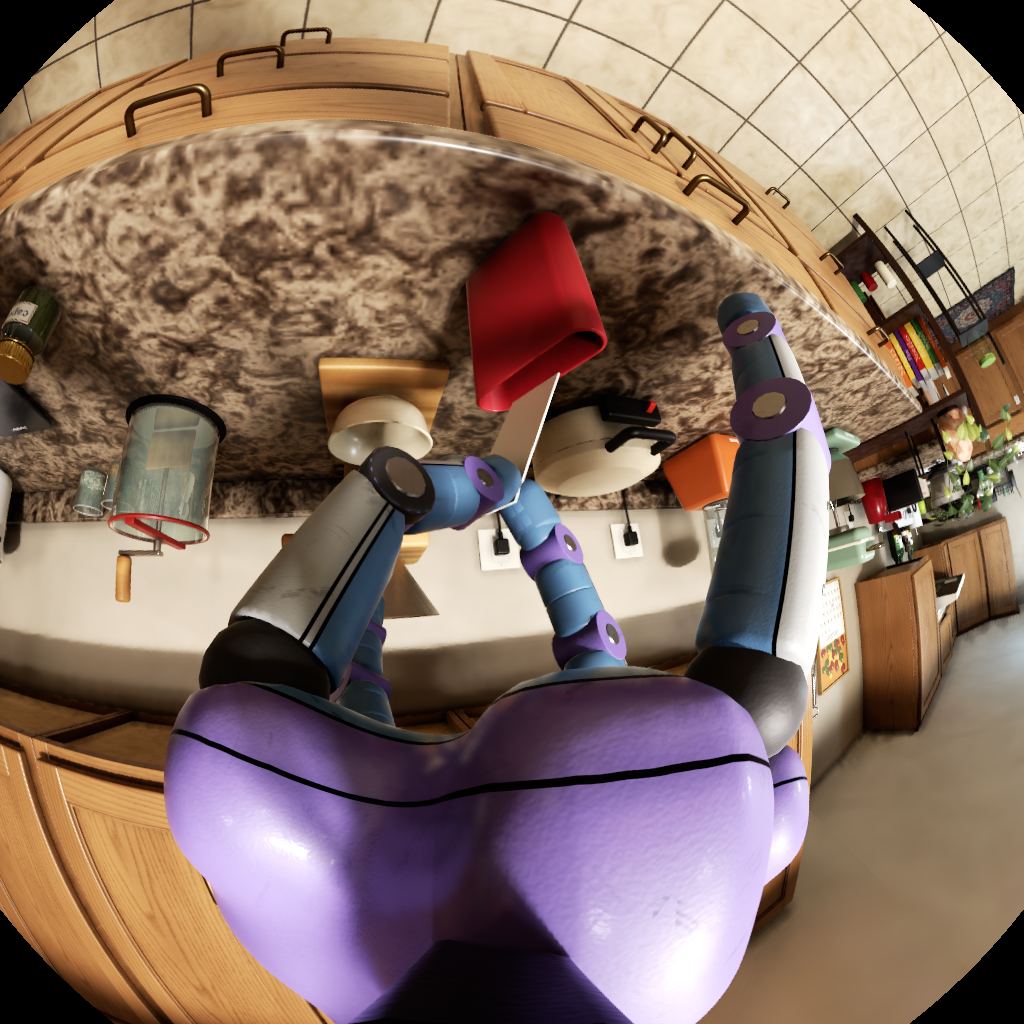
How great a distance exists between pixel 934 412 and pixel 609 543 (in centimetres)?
132.3

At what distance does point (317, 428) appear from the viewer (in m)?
0.515

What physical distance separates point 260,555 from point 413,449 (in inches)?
15.67

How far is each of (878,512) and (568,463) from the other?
1.811m

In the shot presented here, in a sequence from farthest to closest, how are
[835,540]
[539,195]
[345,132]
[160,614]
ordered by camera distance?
1. [835,540]
2. [160,614]
3. [539,195]
4. [345,132]

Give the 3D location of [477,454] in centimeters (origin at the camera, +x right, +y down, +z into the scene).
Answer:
(-6.2, -10.3, 69.2)

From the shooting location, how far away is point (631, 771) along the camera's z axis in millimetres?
24

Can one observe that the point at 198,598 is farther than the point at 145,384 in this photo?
Yes

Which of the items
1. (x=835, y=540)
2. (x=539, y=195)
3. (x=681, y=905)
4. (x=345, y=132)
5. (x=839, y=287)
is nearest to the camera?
(x=681, y=905)

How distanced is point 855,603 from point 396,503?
6.763ft

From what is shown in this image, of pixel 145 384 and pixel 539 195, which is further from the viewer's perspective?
pixel 145 384

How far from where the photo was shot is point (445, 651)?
69.8cm

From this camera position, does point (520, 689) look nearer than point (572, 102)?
Yes

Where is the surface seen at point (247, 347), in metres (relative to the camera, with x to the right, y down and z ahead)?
(-0.280, -0.174, 0.322)

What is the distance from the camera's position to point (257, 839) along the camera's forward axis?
0.086 feet

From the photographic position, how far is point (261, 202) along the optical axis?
0.178 m

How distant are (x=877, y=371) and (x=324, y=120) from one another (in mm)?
847

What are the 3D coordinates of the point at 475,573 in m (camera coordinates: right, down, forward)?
(-0.072, 0.121, 0.762)

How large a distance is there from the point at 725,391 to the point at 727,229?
0.896 ft

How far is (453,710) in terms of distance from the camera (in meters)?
0.669

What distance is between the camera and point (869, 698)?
113.2 cm

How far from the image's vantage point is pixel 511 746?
2.8cm

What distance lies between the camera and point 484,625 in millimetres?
738
